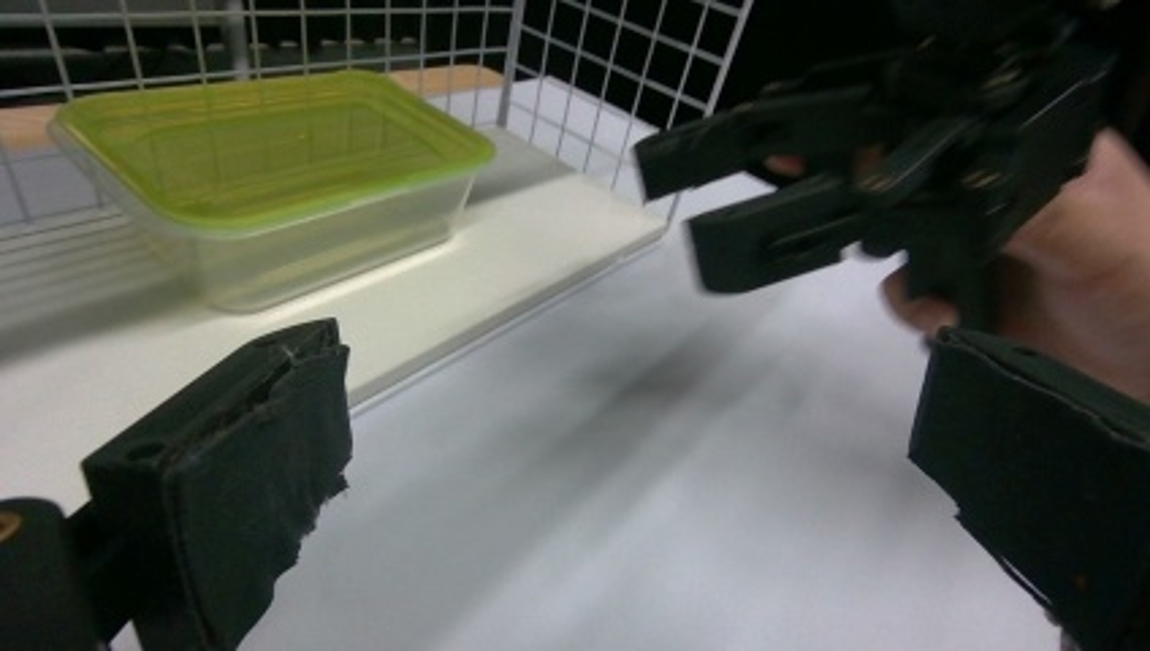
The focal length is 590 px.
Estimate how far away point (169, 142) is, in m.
0.26
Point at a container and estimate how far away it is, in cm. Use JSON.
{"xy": [269, 164], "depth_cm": 30.8}
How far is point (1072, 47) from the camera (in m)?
0.16
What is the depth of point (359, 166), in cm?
32.8
